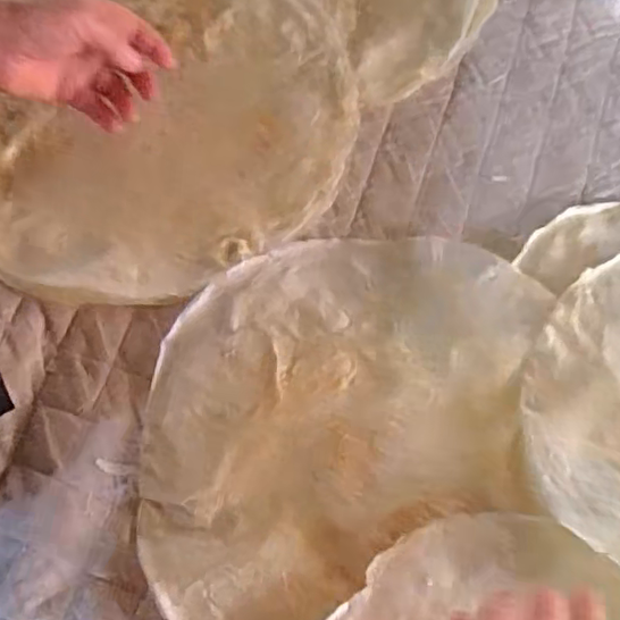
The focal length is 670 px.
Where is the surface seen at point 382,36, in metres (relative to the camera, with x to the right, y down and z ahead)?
(0.062, -0.248, 0.647)

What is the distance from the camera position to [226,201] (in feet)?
1.83

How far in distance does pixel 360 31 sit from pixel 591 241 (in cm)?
28.0

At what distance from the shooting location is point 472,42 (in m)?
0.66

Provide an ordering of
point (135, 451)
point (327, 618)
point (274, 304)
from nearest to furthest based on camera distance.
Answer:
point (327, 618)
point (135, 451)
point (274, 304)

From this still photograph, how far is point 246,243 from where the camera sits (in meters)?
0.55

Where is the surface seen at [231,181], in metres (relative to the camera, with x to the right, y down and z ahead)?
(-0.069, -0.106, 0.565)

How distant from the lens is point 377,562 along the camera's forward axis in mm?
448

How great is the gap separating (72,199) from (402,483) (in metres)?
0.34

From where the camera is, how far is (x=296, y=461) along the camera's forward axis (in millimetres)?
479

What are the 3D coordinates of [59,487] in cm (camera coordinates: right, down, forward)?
(-17.7, 12.5, 45.0)

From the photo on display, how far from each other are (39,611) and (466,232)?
0.43 meters

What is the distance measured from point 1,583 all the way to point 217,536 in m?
0.15

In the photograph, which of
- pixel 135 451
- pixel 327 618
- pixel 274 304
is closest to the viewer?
pixel 327 618

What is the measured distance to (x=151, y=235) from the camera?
53.6 cm

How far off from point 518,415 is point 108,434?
29.9cm

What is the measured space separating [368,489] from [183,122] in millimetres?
338

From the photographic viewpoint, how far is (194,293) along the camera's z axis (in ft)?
1.70

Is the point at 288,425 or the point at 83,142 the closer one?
the point at 288,425

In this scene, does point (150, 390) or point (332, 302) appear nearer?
point (150, 390)

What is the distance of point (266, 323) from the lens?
1.697 ft

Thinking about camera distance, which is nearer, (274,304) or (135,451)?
(135,451)

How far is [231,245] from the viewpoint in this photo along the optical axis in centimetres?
54.2
